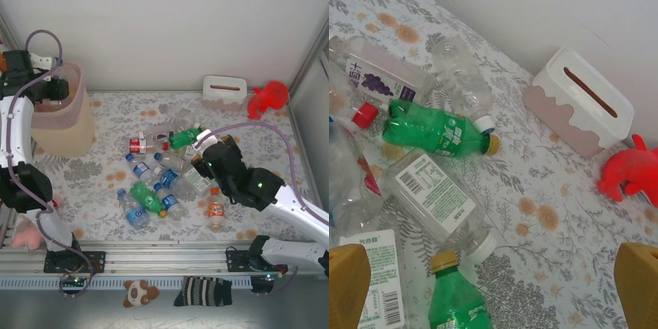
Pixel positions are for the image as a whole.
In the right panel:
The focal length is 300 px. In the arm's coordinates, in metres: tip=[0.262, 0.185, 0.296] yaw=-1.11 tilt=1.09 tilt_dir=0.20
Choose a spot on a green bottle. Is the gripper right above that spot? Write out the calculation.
Green bottle: at (437, 130)
Where the gripper would land: (377, 312)
Offset right in the picture ≈ 0.032 m
Offset up in the picture ≈ 0.206 m
Picture right, in the arm's axes = (cos(yaw), sin(yaw)) = (cos(-1.11), sin(-1.11)) = (0.445, -0.896)
Picture up, in the arm's axes = (-sin(yaw), cos(yaw)) = (0.896, 0.445)
Move = offset right · picture right + offset up · picture up = 0.032 · (0.445, -0.896) + 0.206 · (0.896, 0.445) = (0.199, 0.063) m
New position = tip + move = (0.262, 0.185) + (0.199, 0.063) = (0.461, 0.248) m
Length of the move = √(0.199² + 0.063²) = 0.209 m
Lined up (within 0.02 m)? 0.209 ≥ 0.02, so no
